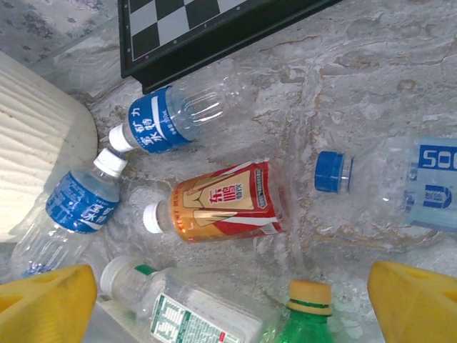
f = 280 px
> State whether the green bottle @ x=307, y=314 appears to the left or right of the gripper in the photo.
right
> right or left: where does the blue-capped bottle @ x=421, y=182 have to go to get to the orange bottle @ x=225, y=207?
left
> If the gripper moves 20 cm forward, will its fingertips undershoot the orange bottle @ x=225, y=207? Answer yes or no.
no
